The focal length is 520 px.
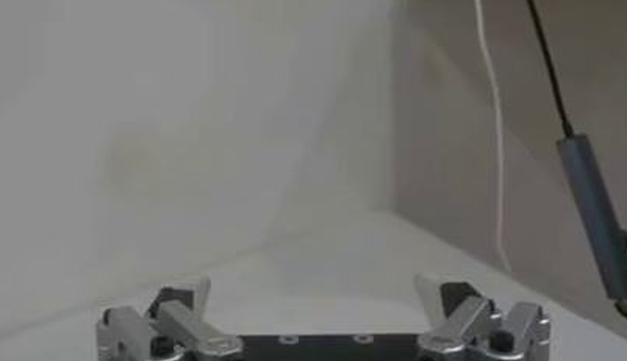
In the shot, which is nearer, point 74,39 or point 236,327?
point 236,327

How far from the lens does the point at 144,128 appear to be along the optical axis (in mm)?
534

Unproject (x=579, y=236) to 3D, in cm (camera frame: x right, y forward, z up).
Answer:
(35.7, 71.4, -7.5)

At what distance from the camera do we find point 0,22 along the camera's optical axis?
0.475 metres

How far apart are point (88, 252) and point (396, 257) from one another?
1.043 feet

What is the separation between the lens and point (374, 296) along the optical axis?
43.5cm

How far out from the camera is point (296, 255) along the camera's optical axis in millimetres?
553

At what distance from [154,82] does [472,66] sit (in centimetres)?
37.9

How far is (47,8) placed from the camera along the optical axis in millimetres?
486

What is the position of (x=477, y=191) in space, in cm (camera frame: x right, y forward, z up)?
(21.0, 67.5, -1.4)

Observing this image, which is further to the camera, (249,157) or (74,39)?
(249,157)

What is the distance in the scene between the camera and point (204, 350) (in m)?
0.146

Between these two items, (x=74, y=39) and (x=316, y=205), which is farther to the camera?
(x=316, y=205)

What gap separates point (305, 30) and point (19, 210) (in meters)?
0.354

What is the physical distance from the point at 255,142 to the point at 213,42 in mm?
117

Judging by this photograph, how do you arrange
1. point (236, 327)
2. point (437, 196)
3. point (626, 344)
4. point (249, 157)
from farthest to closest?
point (437, 196) → point (249, 157) → point (236, 327) → point (626, 344)

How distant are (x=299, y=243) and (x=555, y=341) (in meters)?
0.307

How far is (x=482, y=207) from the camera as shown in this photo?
68.1cm

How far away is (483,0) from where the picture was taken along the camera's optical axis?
62.9 centimetres

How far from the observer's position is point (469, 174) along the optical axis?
0.668 metres

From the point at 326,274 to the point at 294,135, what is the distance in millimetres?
171

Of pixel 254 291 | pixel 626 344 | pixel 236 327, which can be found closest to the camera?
pixel 626 344

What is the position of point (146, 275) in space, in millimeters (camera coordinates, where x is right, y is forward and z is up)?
(-184, 563, -104)
